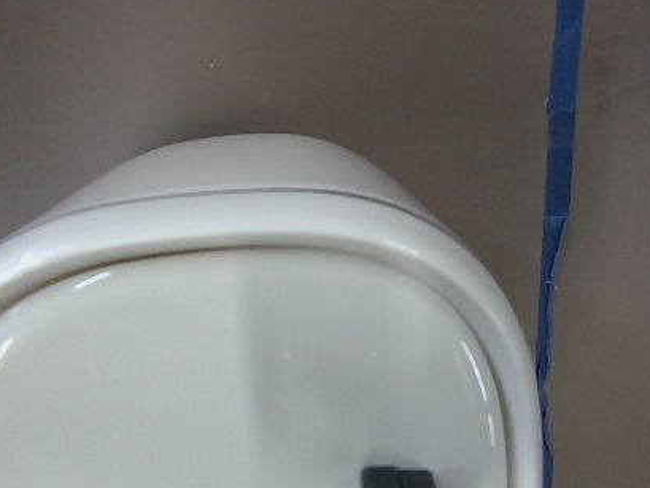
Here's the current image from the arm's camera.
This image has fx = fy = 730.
How far does the point at column 391, row 377 lie from the point of view of this shot? Give it in centimeters. Format: JSON
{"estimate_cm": 14.8}
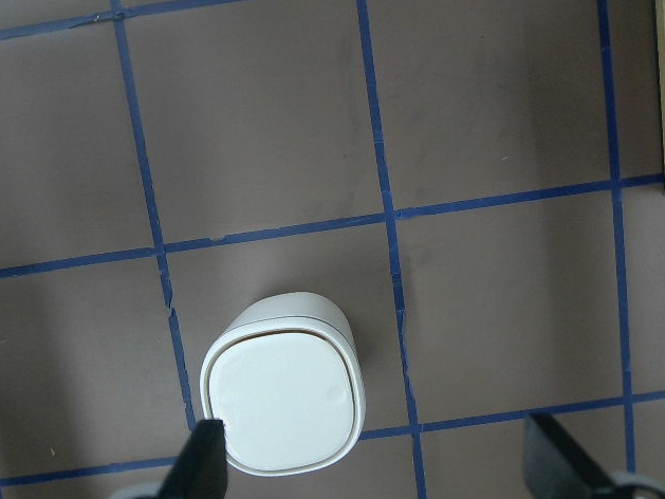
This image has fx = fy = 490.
How far does the point at column 164, row 185 lie from the point of view of this shot? Give it in centimeters. Format: JSON
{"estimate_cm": 50.6}
